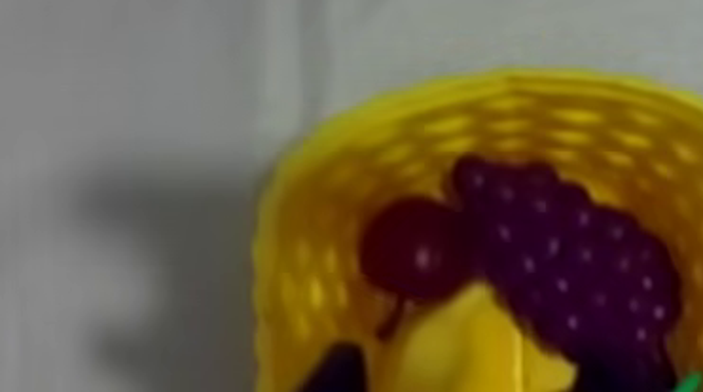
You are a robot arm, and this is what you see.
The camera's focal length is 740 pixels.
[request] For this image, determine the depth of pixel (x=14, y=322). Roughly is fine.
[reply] About 430mm
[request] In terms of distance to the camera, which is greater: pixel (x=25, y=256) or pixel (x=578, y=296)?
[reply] Pixel (x=25, y=256)
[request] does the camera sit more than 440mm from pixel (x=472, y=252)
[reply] Nope
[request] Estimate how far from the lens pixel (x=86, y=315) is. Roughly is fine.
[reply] About 415mm
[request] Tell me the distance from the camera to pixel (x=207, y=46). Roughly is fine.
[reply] About 410mm
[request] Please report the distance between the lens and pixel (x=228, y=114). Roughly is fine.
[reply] About 403mm
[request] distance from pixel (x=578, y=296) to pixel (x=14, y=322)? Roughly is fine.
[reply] About 342mm
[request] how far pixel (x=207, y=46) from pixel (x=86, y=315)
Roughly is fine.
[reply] About 174mm
